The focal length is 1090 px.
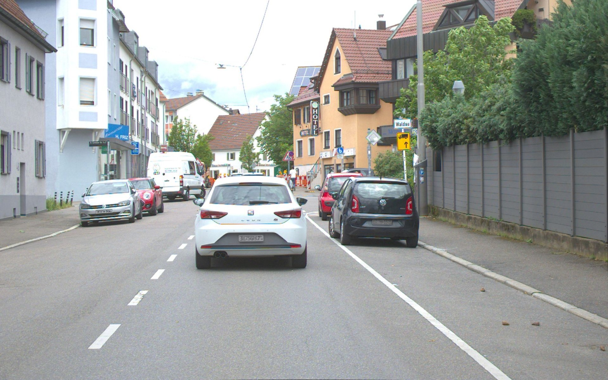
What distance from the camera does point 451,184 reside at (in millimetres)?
31504

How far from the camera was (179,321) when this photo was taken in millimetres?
11235

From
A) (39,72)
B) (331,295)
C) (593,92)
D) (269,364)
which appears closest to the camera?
(269,364)

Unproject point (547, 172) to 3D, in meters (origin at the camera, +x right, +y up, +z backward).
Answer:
(4.85, 0.27, -21.37)

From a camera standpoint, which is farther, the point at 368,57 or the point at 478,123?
the point at 368,57

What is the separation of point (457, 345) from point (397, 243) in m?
14.1

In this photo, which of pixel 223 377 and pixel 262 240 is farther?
pixel 262 240

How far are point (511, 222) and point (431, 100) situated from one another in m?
10.4

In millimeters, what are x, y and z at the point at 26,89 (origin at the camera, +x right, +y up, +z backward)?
(-9870, 3449, -38814)

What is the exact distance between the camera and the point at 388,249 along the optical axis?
21904mm

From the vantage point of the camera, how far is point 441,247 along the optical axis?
2223 centimetres

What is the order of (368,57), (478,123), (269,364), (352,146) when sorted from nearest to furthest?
(269,364)
(478,123)
(352,146)
(368,57)

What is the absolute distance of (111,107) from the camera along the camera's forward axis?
2269 inches

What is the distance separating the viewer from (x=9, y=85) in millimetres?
36102

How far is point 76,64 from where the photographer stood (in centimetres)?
5674

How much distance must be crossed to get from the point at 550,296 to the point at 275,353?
19.2ft

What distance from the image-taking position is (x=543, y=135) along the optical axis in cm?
2139

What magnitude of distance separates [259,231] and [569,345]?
21.3 feet

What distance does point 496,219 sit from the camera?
2555cm

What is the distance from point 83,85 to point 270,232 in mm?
42697

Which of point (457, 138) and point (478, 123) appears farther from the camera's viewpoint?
point (457, 138)

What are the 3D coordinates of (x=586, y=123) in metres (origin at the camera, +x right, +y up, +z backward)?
(4.85, 1.07, -18.50)

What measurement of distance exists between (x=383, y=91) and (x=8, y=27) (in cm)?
4344
